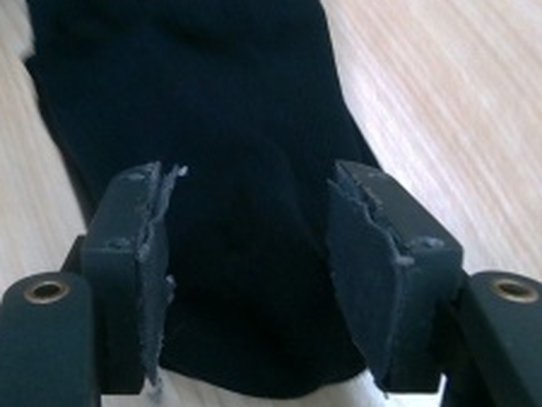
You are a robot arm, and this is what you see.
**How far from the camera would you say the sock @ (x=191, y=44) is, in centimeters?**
about 16.4 centimeters

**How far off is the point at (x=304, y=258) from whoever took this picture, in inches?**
about 4.6 inches

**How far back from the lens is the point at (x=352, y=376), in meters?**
about 0.115 meters

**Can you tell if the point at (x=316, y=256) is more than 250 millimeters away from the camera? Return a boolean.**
false

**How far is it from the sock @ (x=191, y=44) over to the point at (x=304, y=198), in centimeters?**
about 6.8 centimeters

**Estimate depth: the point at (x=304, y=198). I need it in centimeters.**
about 13.2 centimeters

